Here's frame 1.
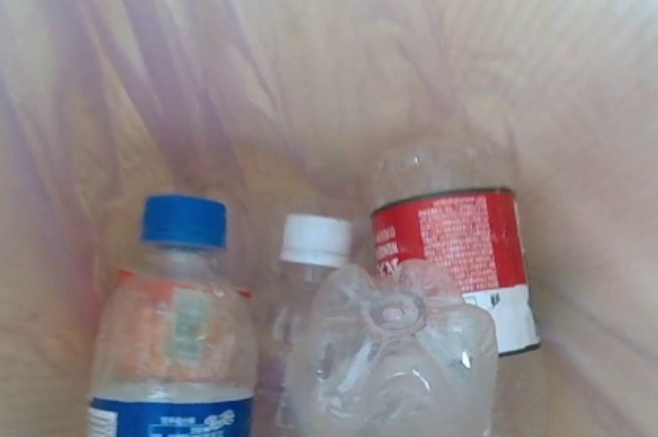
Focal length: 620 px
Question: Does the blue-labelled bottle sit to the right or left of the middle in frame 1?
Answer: left

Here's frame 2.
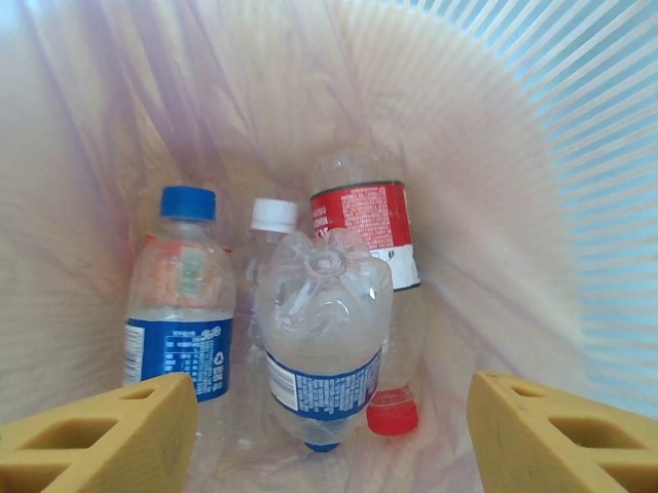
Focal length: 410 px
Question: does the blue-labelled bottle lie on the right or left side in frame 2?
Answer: left

